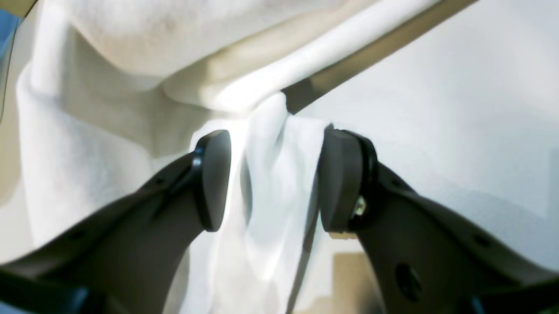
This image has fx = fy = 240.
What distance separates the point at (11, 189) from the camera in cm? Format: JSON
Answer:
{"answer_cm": 20.5}
